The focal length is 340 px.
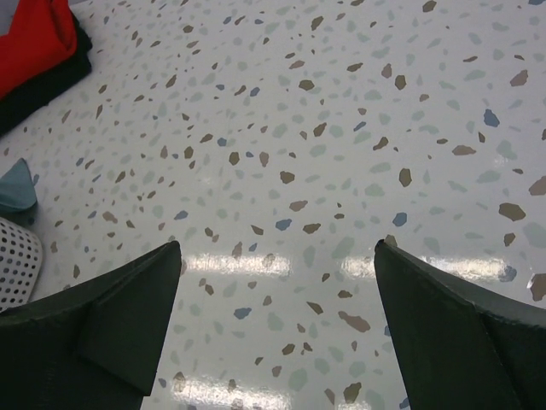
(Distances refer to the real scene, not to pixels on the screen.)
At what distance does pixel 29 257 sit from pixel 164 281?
0.418 metres

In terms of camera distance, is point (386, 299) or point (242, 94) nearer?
point (386, 299)

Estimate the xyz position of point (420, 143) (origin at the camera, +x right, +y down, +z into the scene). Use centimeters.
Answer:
(14.6, -6.9, 34.8)

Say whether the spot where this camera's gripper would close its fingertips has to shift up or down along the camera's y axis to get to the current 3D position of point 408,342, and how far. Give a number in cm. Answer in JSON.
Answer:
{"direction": "down", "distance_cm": 2.7}

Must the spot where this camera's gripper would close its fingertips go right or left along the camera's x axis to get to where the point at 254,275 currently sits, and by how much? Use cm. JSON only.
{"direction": "left", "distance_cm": 2.5}

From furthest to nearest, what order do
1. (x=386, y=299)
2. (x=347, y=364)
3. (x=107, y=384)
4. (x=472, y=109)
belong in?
(x=472, y=109), (x=347, y=364), (x=386, y=299), (x=107, y=384)

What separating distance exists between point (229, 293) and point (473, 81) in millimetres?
344

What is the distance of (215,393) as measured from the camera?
329mm

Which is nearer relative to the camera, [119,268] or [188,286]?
[119,268]

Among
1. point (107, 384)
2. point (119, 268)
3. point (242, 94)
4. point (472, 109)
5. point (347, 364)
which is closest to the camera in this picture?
point (107, 384)

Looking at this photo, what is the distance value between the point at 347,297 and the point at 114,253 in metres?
0.299

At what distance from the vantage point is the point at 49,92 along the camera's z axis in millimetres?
575

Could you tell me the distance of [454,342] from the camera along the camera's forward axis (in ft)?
0.270

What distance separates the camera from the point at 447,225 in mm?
313

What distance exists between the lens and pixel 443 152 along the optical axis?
0.338m

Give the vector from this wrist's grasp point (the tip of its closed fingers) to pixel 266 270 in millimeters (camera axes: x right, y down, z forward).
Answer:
(-13, 46, 206)

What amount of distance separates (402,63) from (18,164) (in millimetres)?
608

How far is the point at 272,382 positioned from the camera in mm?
316

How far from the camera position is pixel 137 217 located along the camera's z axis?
436 millimetres

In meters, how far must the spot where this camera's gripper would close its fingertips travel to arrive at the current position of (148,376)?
0.068

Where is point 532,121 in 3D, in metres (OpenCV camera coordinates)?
(0.244, -0.085, 0.320)

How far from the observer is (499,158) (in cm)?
31.8

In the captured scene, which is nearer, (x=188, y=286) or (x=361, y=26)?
(x=188, y=286)

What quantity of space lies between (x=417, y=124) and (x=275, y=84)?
186mm

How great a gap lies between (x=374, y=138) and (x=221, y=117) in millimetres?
204

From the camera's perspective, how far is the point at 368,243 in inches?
13.02

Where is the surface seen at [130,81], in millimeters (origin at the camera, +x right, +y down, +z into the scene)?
(-240, -207, 536)
